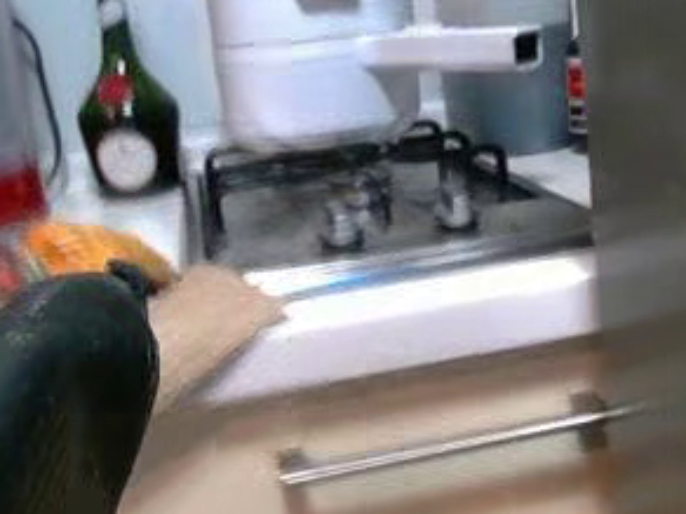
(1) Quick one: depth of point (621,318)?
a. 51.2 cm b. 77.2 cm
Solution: a
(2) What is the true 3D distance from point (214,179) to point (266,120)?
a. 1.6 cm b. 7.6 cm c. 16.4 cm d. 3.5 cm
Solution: b
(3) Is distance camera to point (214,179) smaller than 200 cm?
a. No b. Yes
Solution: b
